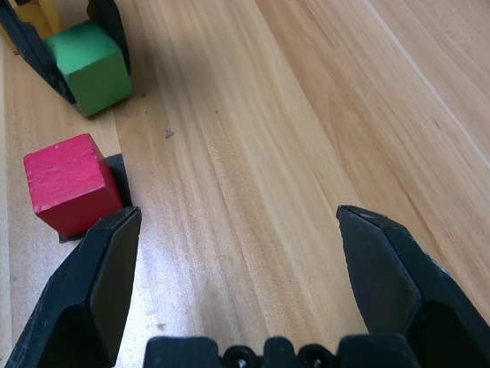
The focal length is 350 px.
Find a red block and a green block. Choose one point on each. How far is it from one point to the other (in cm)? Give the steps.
Red block: at (73, 191), depth ≈ 18.5 cm
Green block: at (89, 59), depth ≈ 22.6 cm
Gap across the image ≈ 8.8 cm
Depth gap = 22.6 − 18.5 = 4.1 cm
Total distance = √(gap across the image² + depth gap²) = √(8.8² + 4.1²) = 9.7 cm
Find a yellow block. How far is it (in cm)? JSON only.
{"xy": [38, 11], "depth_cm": 26.2}
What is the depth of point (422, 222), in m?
0.205
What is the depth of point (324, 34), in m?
0.278
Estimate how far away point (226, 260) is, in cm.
20.3
